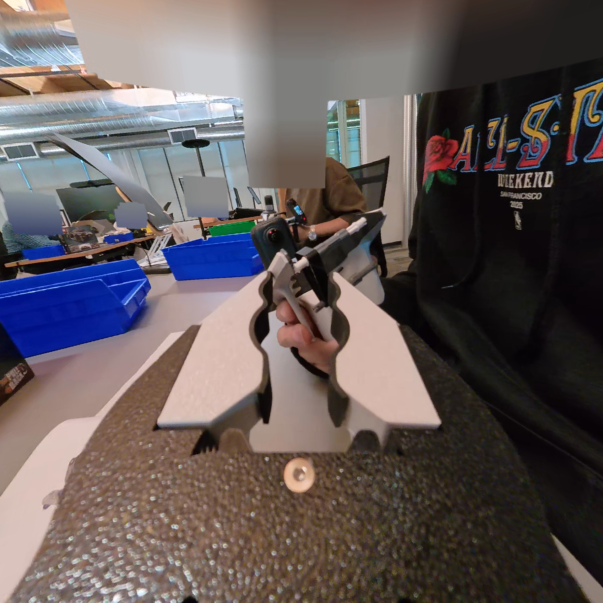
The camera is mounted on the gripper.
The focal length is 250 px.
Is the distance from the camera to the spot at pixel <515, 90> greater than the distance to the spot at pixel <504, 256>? nope
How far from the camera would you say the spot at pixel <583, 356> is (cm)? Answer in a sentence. The spot at pixel <583, 356> appears at a camera distance of 17.0 cm.
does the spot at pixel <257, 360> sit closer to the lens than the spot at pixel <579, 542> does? yep
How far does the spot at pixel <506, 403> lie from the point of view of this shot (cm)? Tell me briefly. The depth at the spot at pixel <506, 403> is 21.1 cm.
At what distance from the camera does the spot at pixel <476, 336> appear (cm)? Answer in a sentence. From the viewpoint of this photo, the spot at pixel <476, 336> is 27.3 cm away.
